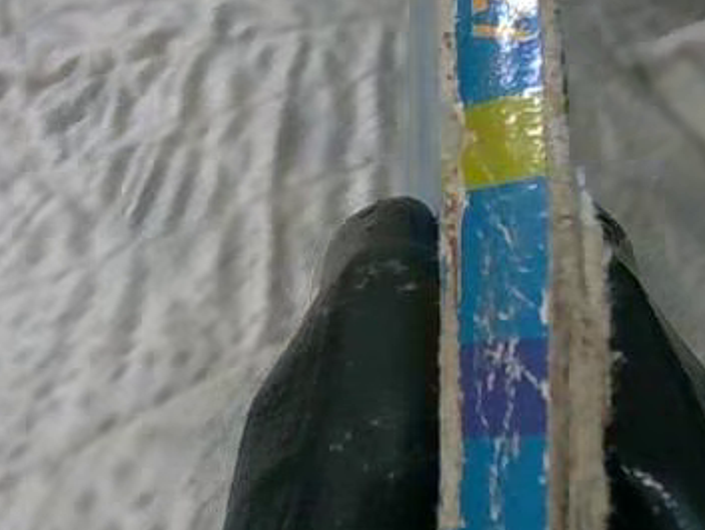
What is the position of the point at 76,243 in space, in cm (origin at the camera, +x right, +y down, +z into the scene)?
(-15.0, -1.3, 45.7)

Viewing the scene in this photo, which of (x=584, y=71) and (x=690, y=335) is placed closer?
(x=690, y=335)

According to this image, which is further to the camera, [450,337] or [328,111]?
[328,111]

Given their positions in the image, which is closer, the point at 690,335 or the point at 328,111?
the point at 690,335

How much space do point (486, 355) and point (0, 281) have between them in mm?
411

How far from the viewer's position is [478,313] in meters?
0.061

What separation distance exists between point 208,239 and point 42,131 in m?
0.148

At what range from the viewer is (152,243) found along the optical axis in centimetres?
46.6

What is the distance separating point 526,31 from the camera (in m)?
0.066

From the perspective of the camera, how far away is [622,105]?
2.336 ft

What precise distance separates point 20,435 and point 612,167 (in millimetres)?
457

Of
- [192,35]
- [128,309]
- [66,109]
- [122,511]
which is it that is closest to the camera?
[122,511]

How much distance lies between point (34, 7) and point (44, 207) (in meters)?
0.270

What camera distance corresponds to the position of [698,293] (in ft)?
1.694

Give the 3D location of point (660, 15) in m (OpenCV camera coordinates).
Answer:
(0.362, -0.293, 0.906)

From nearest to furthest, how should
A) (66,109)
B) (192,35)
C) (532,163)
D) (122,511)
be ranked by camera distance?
(532,163) < (122,511) < (66,109) < (192,35)

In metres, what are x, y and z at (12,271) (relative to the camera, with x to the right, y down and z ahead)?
(-0.175, 0.002, 0.434)

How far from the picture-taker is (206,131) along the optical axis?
0.561m

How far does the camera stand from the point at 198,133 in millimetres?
559

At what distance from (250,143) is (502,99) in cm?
50.6

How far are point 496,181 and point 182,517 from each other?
1.033ft

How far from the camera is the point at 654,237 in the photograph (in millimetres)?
557

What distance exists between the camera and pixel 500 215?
0.202 feet
